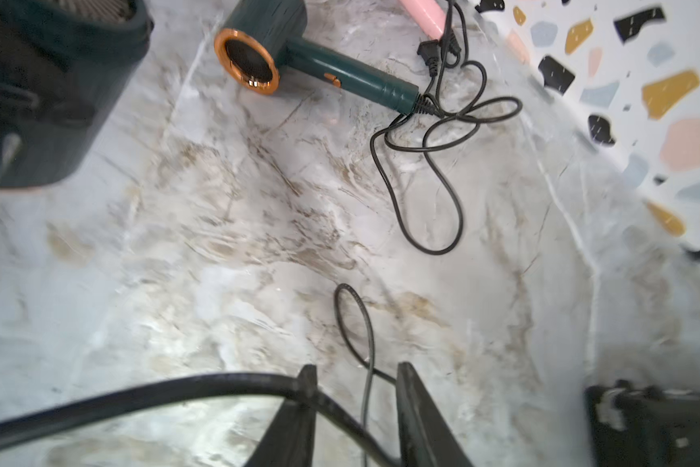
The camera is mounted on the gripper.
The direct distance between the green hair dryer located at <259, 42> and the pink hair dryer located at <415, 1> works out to 24 cm.
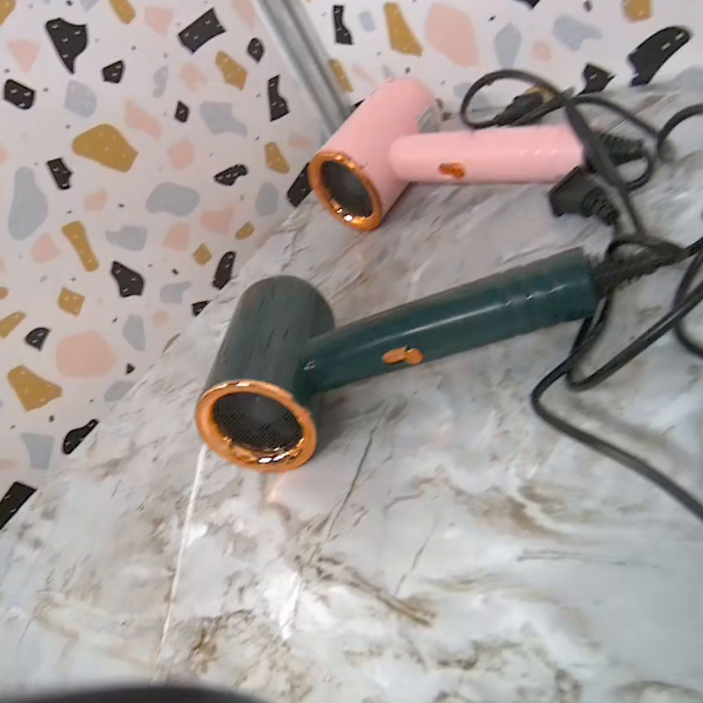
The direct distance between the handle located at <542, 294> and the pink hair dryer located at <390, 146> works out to 24 cm.
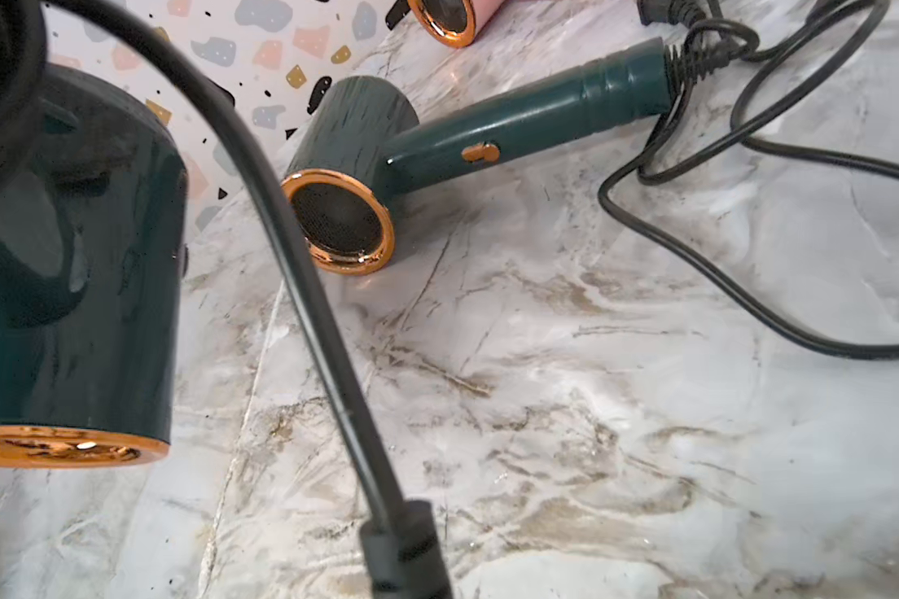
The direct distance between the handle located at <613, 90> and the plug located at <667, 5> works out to 11 cm.
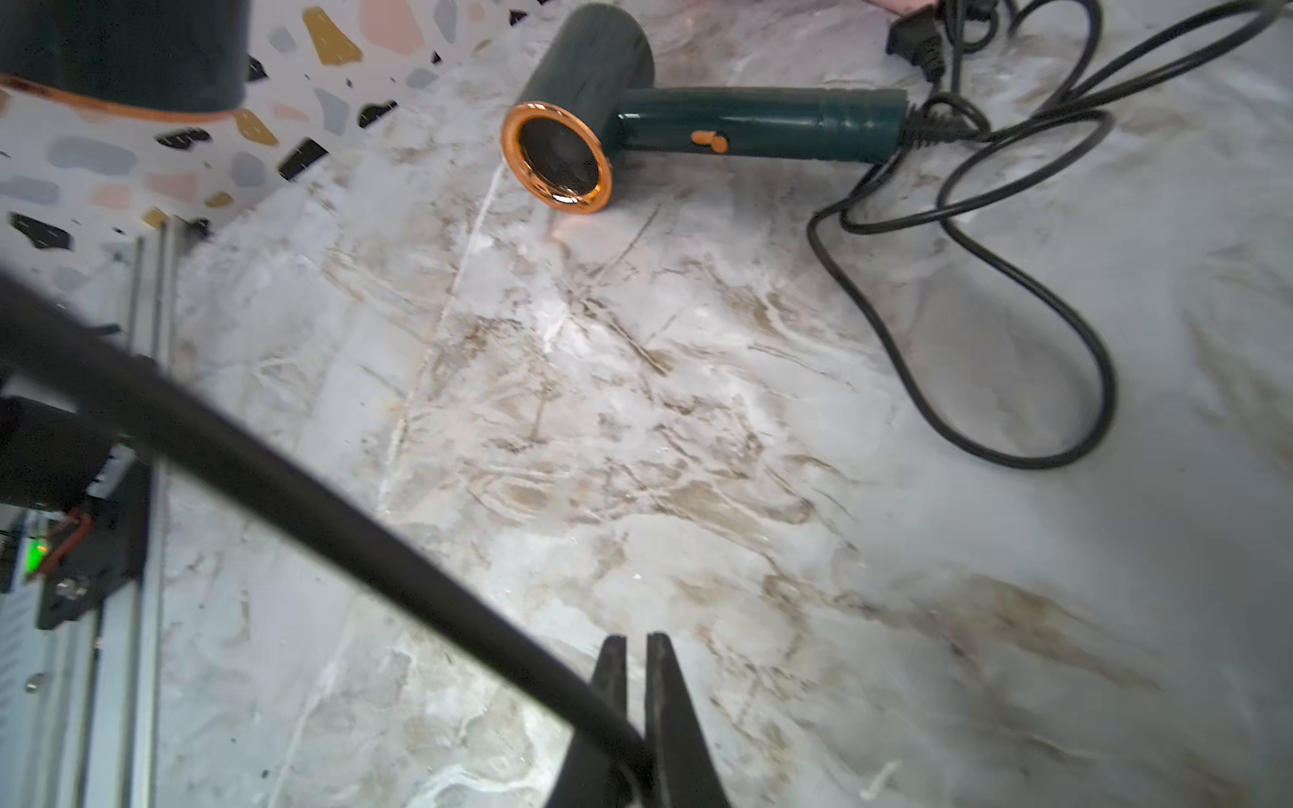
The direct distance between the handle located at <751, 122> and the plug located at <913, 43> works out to 13 cm.
